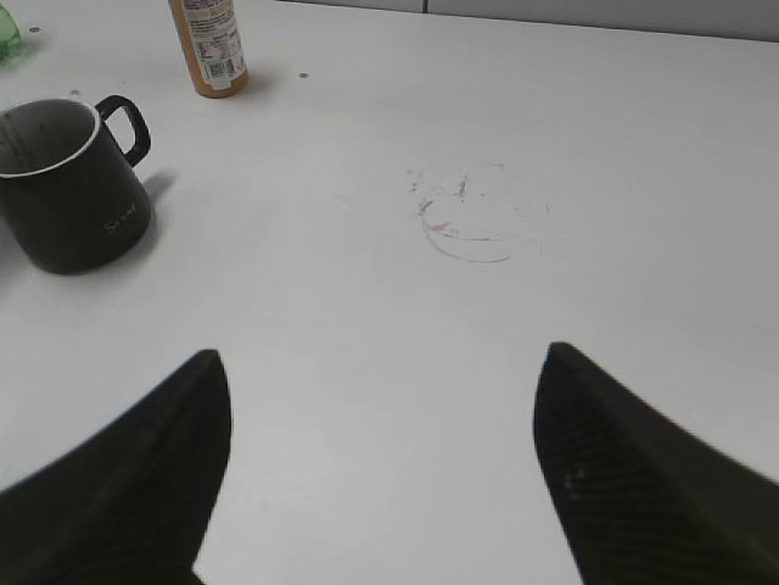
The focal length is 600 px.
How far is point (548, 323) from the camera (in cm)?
38.2
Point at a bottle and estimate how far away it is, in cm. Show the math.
Location: (207, 24)
Edge pixels: (184, 51), (239, 40)
Span in pixels = √((239 − 184)² + (51 − 40)²) = 56 px
True span ≈ 4.7 cm
Depth = focal length × true span / span in pixels = 600 × 4.7 / 56 = 50.4 cm
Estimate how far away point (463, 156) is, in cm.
48.7
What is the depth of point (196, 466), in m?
0.101
